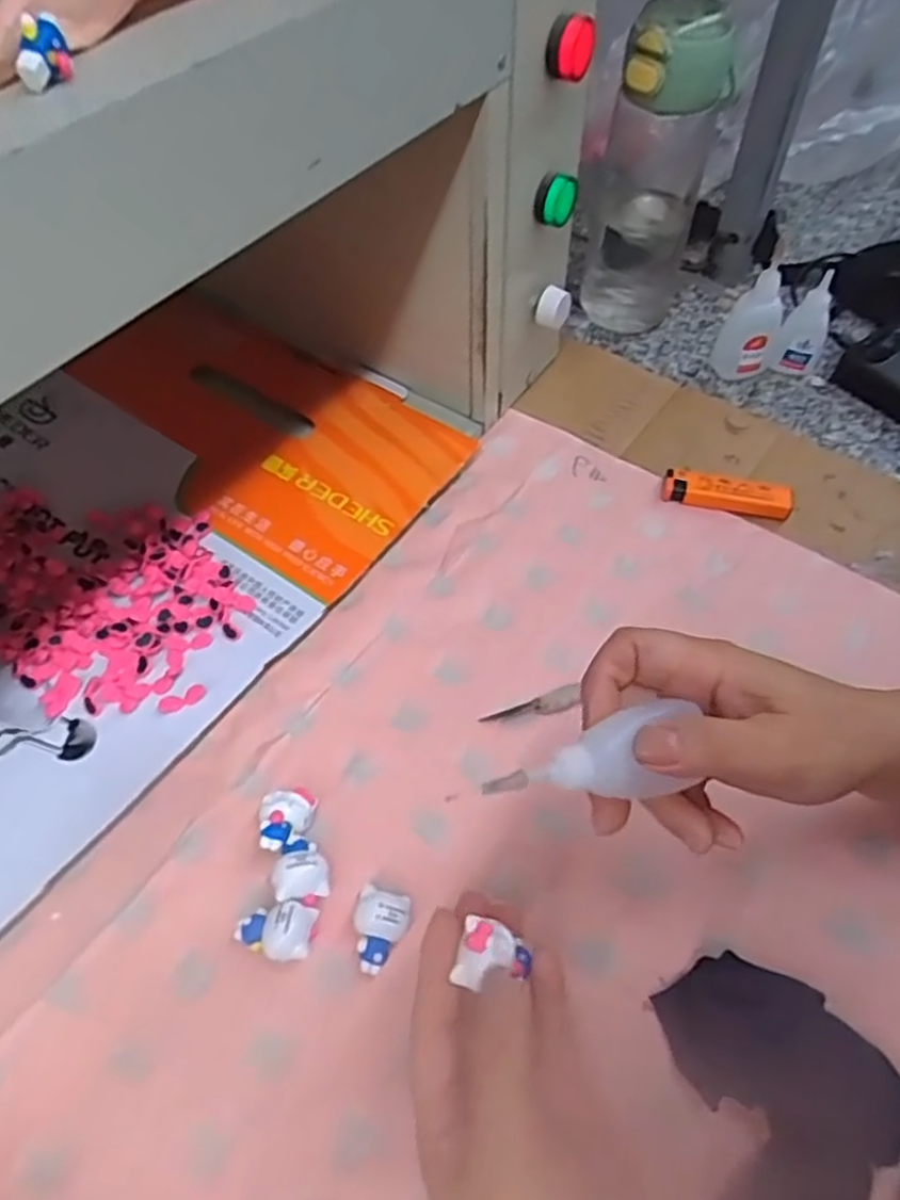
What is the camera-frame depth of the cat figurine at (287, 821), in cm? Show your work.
Opposite edges: (280, 789), (280, 852)
Actual size across the line of sight ≈ 3.1 cm
Size in the image = 852 − 789 = 63 px
Focal length ≈ 770 px
Depth = focal length × actual size / size in the image = 770 × 3.1 / 63 = 37.9 cm
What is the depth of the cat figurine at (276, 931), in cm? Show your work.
Opposite edges: (234, 931), (315, 931)
Actual size across the line of sight ≈ 3.6 cm
Size in the image = 315 − 234 = 81 px
Depth = focal length × actual size / size in the image = 770 × 3.6 / 81 = 34.2 cm
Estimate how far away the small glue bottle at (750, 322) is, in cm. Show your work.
Opposite edges: (776, 265), (728, 381)
Actual size across the line of sight ≈ 9.2 cm
Size in the image = √((776 − 728)² + (381 − 265)²) = 126 px
Depth = focal length × actual size / size in the image = 770 × 9.2 / 126 = 56.2 cm
